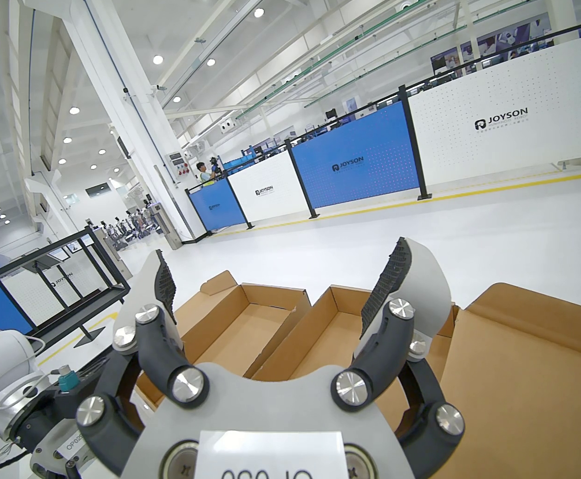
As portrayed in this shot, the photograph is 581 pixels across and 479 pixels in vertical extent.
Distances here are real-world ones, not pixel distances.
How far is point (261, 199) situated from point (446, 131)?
2442 millimetres

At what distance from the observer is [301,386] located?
62 mm

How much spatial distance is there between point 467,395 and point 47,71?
18.749 feet

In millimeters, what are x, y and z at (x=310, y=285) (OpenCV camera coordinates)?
(118, 383, 1803)

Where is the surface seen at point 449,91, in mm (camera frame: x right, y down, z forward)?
(1444, -1340, 2018)

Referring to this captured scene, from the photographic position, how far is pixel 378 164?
2.562 meters

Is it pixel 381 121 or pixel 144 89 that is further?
pixel 144 89

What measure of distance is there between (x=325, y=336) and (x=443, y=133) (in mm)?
2583

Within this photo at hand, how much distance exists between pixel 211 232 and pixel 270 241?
1.904 m

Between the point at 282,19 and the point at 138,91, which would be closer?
the point at 138,91

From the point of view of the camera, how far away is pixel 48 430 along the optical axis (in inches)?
8.21

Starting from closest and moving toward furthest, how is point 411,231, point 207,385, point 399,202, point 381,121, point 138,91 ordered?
point 207,385 < point 411,231 < point 381,121 < point 399,202 < point 138,91

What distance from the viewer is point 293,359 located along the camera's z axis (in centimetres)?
38.5

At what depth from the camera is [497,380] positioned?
0.243 metres

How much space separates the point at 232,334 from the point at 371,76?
5571mm

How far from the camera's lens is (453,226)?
1.829 meters

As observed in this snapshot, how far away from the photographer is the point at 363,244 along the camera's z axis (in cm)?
210.2

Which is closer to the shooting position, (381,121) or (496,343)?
(496,343)

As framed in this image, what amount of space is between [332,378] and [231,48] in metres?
6.429

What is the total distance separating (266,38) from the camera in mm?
4648

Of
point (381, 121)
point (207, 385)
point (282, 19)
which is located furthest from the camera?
point (282, 19)

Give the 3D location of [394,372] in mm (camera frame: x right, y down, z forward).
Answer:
(30, 39, 66)

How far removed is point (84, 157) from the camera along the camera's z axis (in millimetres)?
4854
